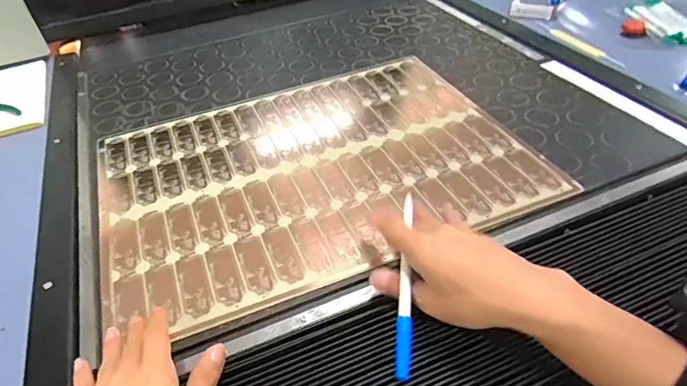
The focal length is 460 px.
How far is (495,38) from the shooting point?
787 mm

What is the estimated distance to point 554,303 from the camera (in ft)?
1.036

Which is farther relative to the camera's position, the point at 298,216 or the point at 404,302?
the point at 298,216

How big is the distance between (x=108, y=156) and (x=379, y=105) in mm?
373

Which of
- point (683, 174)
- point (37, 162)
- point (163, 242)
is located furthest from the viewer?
point (37, 162)

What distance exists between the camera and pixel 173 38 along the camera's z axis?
3.717ft

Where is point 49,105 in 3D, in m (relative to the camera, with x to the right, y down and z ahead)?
(-0.456, -0.136, 0.689)

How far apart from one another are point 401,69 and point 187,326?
499 mm

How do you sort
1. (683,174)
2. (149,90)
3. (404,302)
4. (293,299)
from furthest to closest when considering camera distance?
(149,90) > (683,174) > (293,299) > (404,302)

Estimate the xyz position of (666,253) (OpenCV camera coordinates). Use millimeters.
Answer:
(368, 69, 543)

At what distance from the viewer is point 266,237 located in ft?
1.547

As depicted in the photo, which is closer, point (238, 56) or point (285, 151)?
point (285, 151)

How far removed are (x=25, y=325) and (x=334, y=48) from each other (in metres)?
0.608

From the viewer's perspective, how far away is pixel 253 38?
2.755ft

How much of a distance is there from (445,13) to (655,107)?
402 millimetres

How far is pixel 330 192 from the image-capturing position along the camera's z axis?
52.0cm

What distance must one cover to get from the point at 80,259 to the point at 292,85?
15.38 inches

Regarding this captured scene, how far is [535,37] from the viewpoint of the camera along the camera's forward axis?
2.584 feet

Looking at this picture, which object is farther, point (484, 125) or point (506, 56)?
point (506, 56)

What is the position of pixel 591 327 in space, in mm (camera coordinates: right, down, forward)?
(161, 88, 305)

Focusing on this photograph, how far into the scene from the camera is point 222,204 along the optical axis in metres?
0.513

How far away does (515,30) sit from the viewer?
0.798 m

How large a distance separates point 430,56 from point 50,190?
58.1cm
